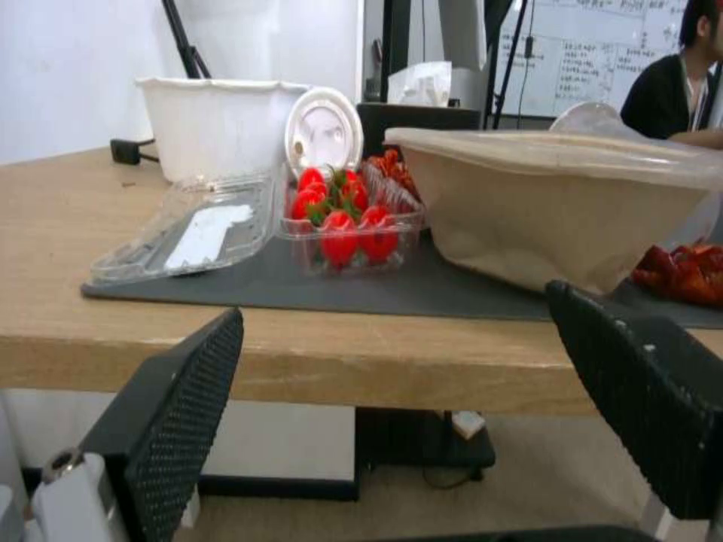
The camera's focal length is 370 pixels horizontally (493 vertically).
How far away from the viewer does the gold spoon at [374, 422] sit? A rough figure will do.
Can't see any gold spoon.
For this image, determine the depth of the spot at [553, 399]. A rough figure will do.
18cm.
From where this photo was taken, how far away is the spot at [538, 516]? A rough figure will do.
104cm.
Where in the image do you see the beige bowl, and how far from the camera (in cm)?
[557, 204], 18cm
